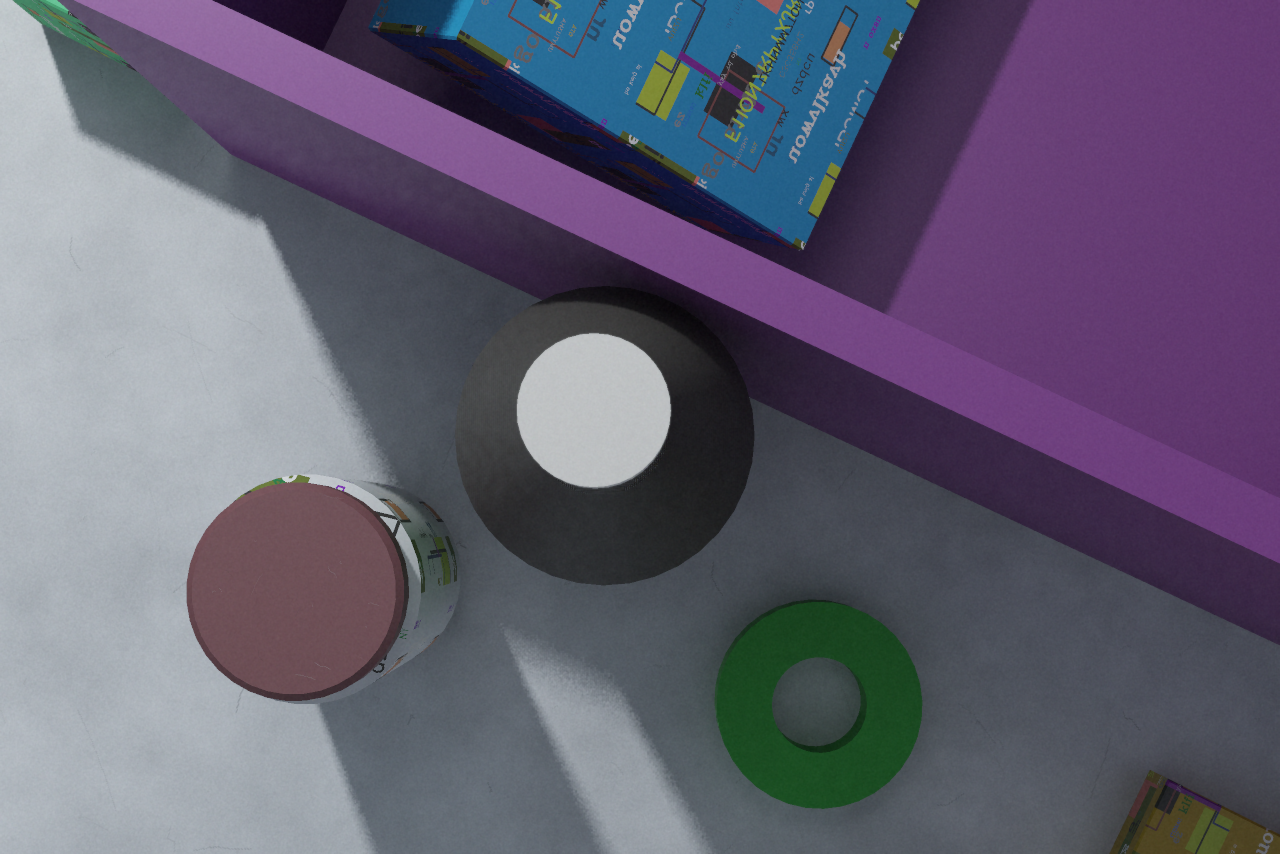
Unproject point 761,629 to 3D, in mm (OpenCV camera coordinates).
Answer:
(41, 68, 660)

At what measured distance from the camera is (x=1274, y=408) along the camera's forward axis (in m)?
0.679

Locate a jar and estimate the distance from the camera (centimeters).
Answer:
[320, 586], 53.2 centimeters

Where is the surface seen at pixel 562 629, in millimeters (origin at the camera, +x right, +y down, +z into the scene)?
(-27, 70, 679)

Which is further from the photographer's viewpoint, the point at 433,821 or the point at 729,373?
the point at 433,821

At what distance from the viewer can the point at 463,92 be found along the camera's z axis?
2.245 feet

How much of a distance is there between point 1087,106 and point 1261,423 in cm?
12.6

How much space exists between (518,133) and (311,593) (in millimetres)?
217

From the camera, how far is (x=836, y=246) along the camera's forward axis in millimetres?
682

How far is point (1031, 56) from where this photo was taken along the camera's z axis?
68.5 cm

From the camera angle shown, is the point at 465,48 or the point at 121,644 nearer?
the point at 465,48

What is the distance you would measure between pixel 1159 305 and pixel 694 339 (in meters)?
0.260

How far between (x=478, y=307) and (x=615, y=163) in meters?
0.084

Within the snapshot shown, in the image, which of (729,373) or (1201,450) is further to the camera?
(1201,450)

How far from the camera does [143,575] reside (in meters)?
0.680

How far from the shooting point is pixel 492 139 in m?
0.465

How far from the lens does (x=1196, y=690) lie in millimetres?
678

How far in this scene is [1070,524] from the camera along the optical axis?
600mm
